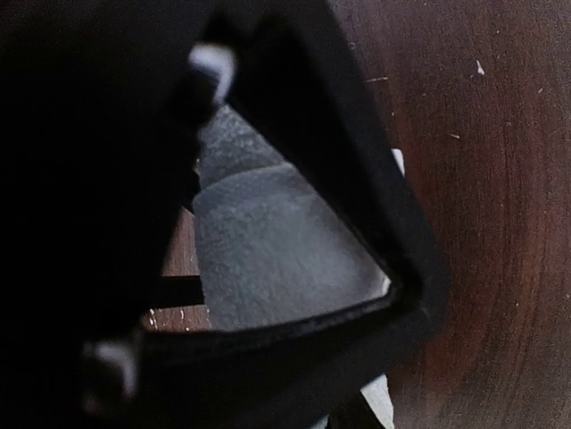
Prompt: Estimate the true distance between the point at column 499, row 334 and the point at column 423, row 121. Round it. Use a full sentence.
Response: Going straight from the point at column 499, row 334 to the point at column 423, row 121 covers 3 in.

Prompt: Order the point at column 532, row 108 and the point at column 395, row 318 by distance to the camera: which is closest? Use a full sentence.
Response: Weighing the point at column 532, row 108 against the point at column 395, row 318 for camera distance, the nearer is the point at column 395, row 318.

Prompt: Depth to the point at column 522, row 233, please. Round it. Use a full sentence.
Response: The z-distance from the camera to the point at column 522, row 233 is 3 in.

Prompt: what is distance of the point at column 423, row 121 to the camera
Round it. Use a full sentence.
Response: The distance from the camera to the point at column 423, row 121 comes out to 4 in.

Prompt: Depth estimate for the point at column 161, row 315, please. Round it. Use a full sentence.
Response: The distance between the lens and the point at column 161, row 315 is 7 in.

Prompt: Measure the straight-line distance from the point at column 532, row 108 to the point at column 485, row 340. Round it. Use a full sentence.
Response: distance from the point at column 532, row 108 to the point at column 485, row 340 is roughly 3 in

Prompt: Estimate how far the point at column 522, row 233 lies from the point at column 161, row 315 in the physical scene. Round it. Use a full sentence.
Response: The actual distance between the point at column 161, row 315 and the point at column 522, row 233 is close to 7 in.

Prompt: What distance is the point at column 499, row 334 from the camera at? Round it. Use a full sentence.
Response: The point at column 499, row 334 has a depth from the camera of 3 in.

